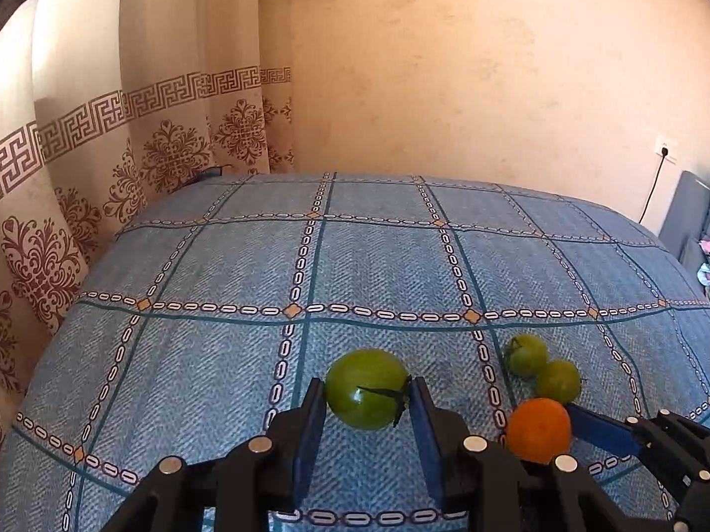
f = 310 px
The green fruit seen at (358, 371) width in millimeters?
28mm.
